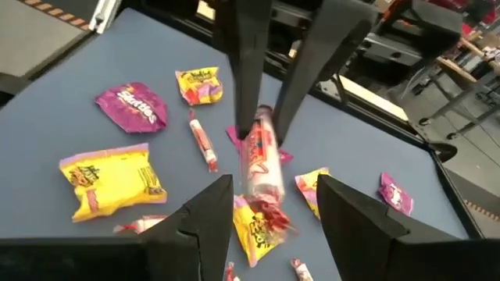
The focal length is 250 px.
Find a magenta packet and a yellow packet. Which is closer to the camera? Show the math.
Magenta packet: pixel (131, 105), depth ≈ 30.0 cm
Yellow packet: pixel (113, 181), depth ≈ 22.3 cm
Compare the depths: 22.3 < 30.0
Closer to the camera: yellow packet
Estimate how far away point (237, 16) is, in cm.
12.3
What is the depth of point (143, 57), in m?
0.373
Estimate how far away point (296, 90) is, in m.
0.122
